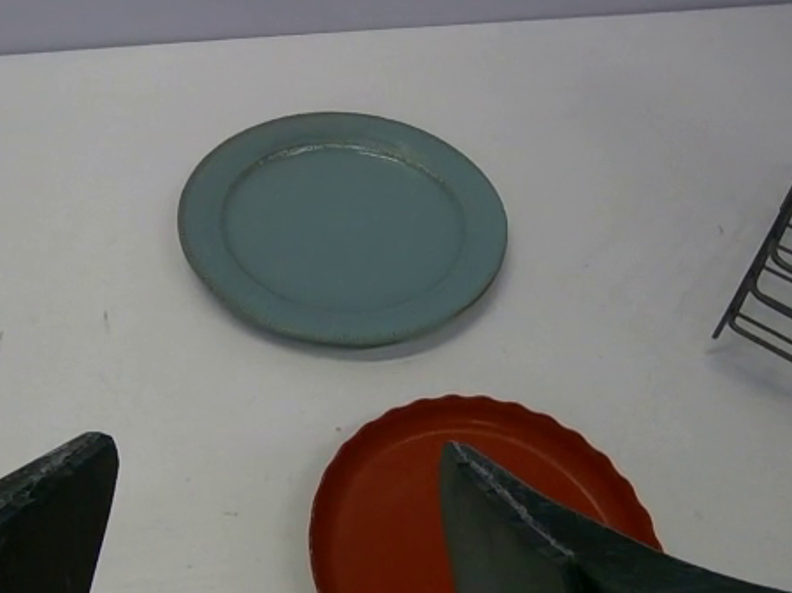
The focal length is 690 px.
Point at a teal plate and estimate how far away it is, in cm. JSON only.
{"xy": [341, 230], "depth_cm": 46.6}
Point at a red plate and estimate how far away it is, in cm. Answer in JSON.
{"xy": [376, 537], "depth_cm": 34.8}
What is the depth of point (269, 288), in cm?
43.3
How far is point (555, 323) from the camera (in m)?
0.436
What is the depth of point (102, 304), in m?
0.433
